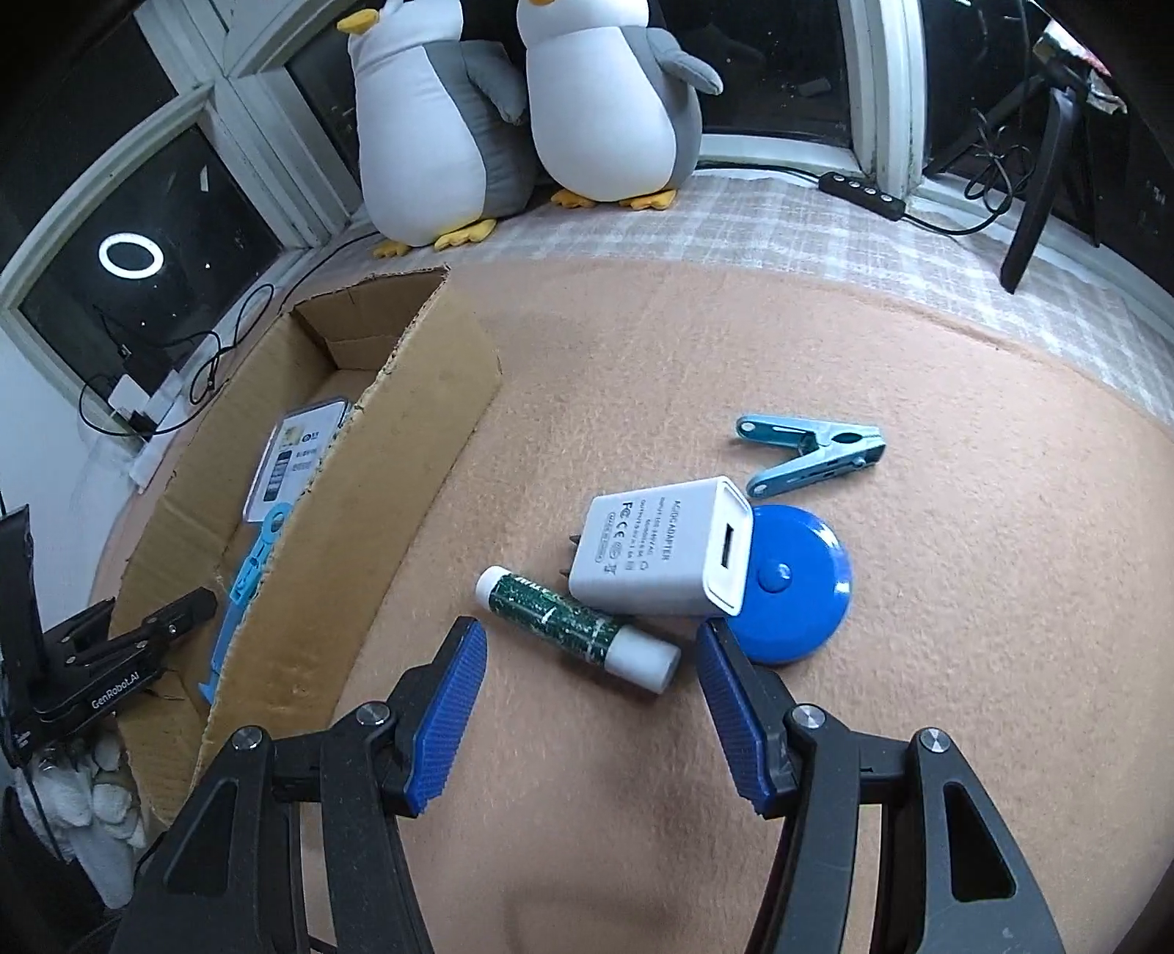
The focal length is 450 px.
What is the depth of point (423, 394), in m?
0.163
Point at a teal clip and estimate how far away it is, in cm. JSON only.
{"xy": [833, 448], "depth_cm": 14.0}
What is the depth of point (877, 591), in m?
0.125
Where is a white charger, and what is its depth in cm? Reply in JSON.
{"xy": [658, 551], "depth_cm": 11.7}
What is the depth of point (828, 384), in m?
0.167
